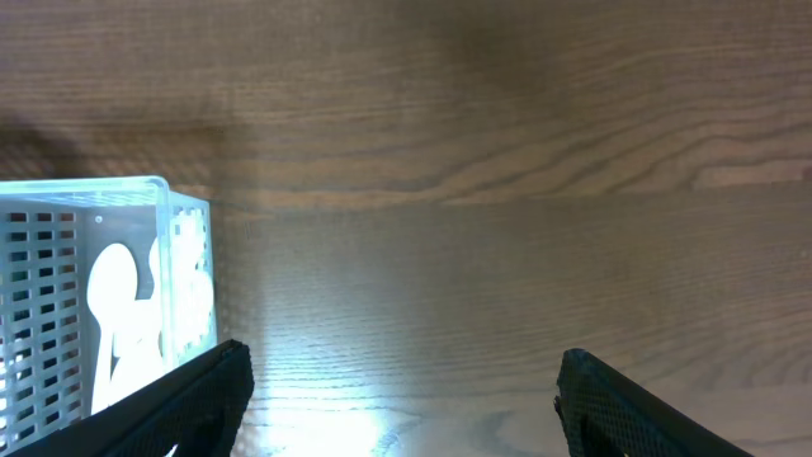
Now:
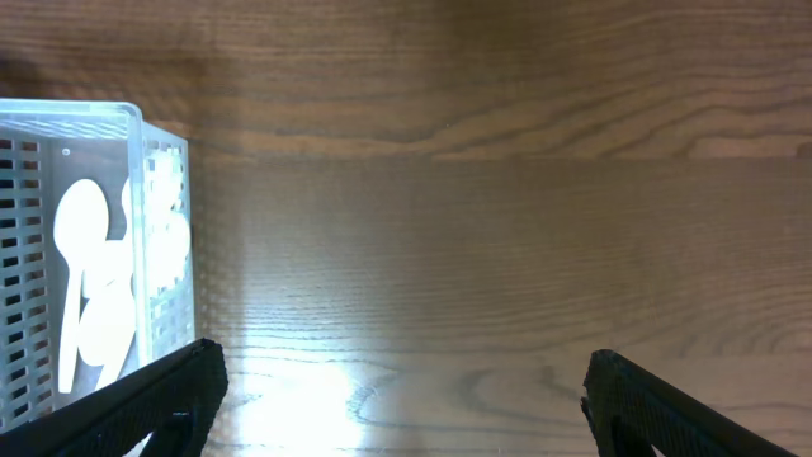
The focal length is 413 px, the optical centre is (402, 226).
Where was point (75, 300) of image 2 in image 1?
[106, 359]
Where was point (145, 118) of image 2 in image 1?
[171, 187]
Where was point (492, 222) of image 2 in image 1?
[504, 263]
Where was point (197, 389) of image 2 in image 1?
on the gripper
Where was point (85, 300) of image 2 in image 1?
[116, 359]
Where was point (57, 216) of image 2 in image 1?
[90, 279]
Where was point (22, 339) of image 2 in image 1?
[57, 401]
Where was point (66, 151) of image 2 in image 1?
[99, 219]
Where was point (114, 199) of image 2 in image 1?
[143, 261]
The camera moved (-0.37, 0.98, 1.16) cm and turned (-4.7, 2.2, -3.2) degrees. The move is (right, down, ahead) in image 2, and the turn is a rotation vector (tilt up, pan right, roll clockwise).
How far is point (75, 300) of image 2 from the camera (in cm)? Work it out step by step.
In image 1: (106, 359)
Lens distortion: small
Without the rotation = (106, 359) rotated by (4.7, -2.2, 3.2) degrees = (82, 309)
Parallax in y = 309 - 300 = 9 px, too small to triangulate
Depth by eye ≈ 31.7 cm
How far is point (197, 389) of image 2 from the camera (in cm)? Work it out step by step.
In image 1: it moves with the camera, so can't triangulate
Depth by eye ≈ 8.4 cm
